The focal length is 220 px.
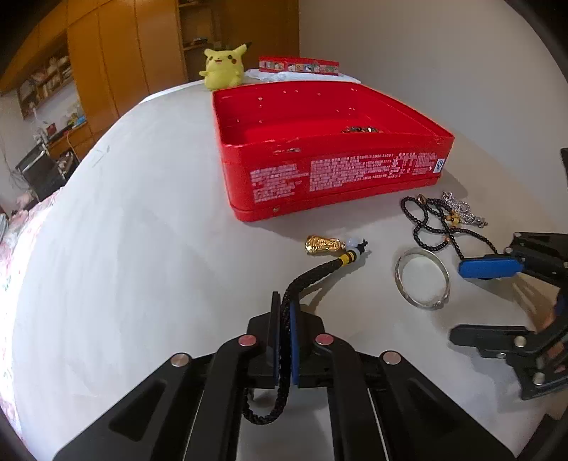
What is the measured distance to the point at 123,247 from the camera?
0.159m

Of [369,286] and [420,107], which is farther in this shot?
[420,107]

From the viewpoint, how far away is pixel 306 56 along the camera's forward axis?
1.834m

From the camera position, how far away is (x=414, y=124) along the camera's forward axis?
0.223 m

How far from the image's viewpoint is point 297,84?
0.937ft

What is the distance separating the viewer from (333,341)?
7.7 cm

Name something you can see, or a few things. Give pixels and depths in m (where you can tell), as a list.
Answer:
- black braided cord [312, 275]
- long red box [298, 66]: 0.565 m
- gold pendant [321, 245]: 0.154 m
- red tin [320, 177]: 0.160 m

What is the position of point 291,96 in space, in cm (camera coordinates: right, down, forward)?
(1.2, -23.6, 29.7)

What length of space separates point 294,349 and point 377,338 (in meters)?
0.066

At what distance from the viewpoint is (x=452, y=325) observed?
11.1 cm

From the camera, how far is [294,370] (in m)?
0.068

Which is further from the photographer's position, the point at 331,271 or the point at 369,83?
the point at 369,83

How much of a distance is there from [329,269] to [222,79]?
0.671m

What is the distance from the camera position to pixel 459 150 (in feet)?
0.983

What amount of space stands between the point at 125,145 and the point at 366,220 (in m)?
0.447

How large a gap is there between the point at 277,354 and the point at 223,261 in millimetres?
91

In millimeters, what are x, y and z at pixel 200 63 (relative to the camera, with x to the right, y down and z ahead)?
(-846, -1783, 1516)

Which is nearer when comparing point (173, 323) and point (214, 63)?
point (173, 323)
